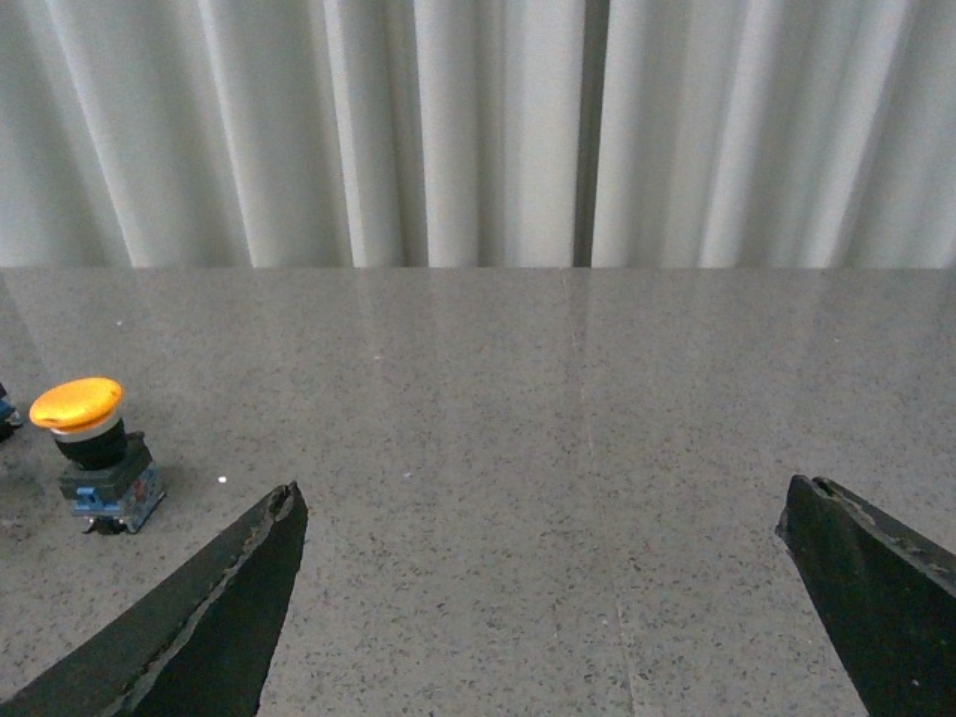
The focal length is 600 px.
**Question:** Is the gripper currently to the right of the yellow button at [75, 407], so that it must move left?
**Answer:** yes

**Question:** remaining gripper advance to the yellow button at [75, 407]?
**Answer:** 6.1 in

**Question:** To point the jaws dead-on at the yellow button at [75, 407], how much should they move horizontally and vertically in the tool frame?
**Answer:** left by 7.8 in, down by 3.4 in

